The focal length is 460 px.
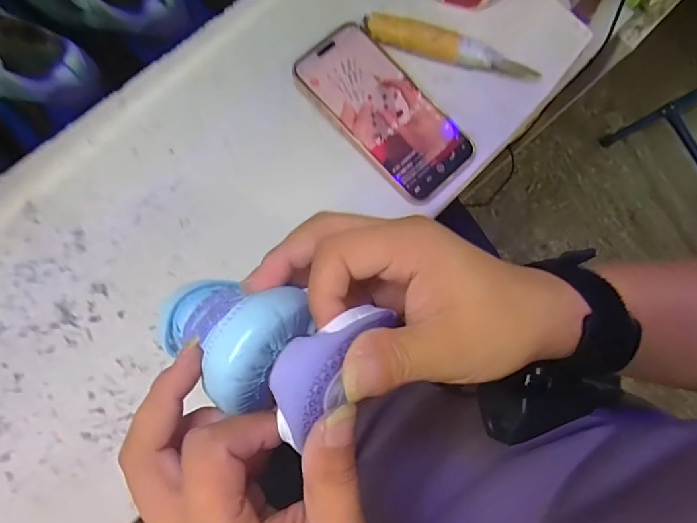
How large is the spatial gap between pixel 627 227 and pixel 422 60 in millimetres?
1227

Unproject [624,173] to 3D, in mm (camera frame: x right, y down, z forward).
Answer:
(818, -261, 1352)

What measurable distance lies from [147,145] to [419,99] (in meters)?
0.235

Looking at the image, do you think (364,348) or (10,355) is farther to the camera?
(10,355)

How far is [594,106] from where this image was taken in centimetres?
145.5

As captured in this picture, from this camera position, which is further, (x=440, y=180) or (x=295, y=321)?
(x=440, y=180)

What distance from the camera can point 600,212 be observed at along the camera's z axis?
1.352m

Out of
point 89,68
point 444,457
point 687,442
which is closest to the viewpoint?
point 687,442

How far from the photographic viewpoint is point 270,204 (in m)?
0.391

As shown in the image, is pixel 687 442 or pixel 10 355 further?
pixel 10 355

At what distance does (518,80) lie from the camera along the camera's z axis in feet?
1.370

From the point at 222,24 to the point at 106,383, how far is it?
1.040 ft

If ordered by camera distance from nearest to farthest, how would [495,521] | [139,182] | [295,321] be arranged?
[295,321] < [495,521] < [139,182]

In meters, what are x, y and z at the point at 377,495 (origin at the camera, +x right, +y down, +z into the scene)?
(0.021, 0.171, 0.333)

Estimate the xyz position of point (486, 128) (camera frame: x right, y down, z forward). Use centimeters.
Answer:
(12.6, -12.2, 41.8)

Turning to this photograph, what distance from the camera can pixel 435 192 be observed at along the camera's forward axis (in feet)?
1.295

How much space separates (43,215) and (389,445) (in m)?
0.336

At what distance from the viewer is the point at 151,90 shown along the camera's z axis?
0.387 meters

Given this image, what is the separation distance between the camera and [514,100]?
0.419m

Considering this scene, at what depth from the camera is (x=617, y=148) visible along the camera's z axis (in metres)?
1.423

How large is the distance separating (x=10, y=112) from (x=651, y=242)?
1.554 meters

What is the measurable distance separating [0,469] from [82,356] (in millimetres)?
92

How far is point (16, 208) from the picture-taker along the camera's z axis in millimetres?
360
